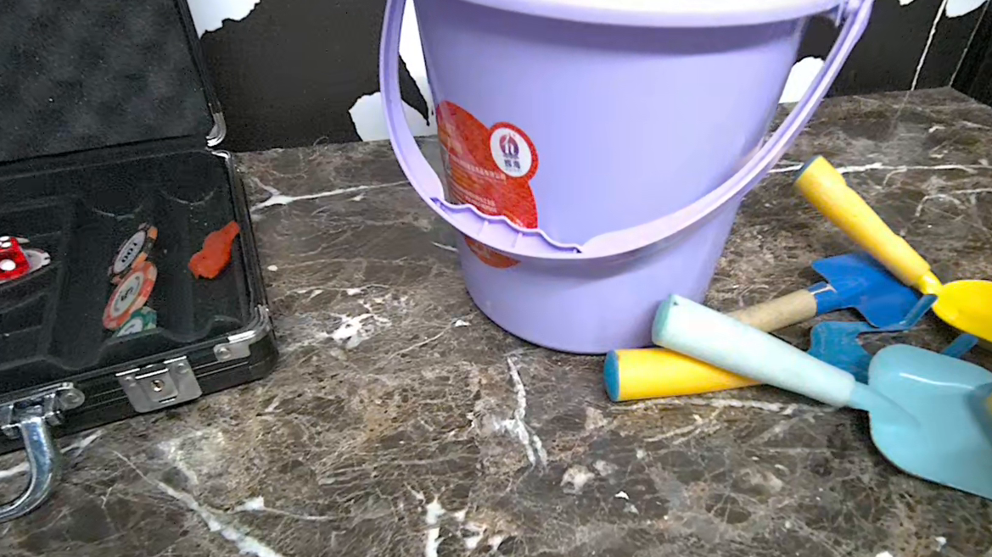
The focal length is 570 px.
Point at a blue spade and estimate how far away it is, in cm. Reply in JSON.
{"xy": [865, 289], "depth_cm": 37.1}
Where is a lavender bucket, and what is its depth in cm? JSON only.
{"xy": [641, 116], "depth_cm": 22.2}
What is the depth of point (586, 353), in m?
0.326
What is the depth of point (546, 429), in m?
0.288
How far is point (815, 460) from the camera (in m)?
0.283
